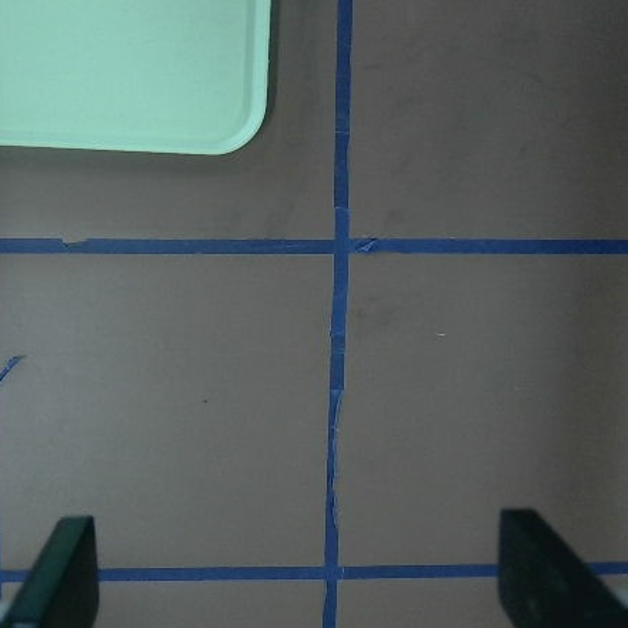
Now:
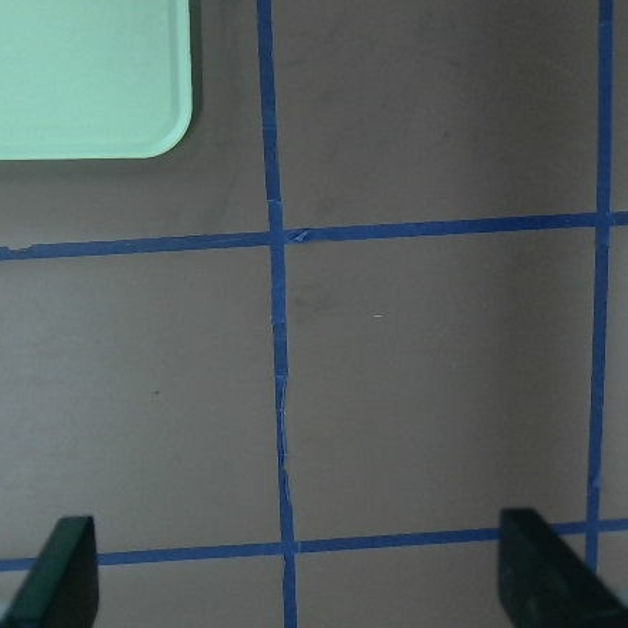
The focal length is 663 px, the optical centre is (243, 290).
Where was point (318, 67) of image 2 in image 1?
[397, 73]
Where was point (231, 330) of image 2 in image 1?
[288, 340]
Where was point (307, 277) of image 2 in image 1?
[370, 289]
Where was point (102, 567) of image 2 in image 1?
[133, 582]
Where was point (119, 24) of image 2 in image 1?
[195, 16]
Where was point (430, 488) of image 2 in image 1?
[483, 518]
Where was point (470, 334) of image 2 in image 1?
[534, 358]
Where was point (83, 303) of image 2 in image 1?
[136, 303]
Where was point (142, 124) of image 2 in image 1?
[211, 121]
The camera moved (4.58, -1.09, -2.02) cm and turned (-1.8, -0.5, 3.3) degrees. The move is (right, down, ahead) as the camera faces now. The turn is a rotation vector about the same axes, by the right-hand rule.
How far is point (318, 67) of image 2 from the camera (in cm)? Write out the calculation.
Match in image 1: (397, 73)
Lens distortion: small
With the camera's turn undone = (397, 73) rotated by (1.8, 0.5, -3.3) degrees = (391, 40)
Parallax in x = 391 − 318 = 73 px
Pixels from centre = 391 − 243 = 148 px
Depth = (focal length × move right − pixels from centre × move ahead) / parallax = (663 × 4.58 − 148 × (-2.02)) / 73 = (3036.54 − (-298.96)) / 73 = 3335.5 / 73 = 45.7 cm
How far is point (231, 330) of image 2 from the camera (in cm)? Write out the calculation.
Match in image 1: (288, 340)
Lens distortion: small
With the camera's turn undone = (288, 340) rotated by (1.8, 0.5, -3.3) degrees = (296, 316)
Parallax in x = 296 − 231 = 65 px
Pixels from centre = 296 − 243 = 53 px
Depth = (focal length × move right − pixels from centre × move ahead) / parallax = (663 × 4.58 − 53 × (-2.02)) / 65 = (3036.54 − (-107.06)) / 65 = 3143.6 / 65 = 48.4 cm
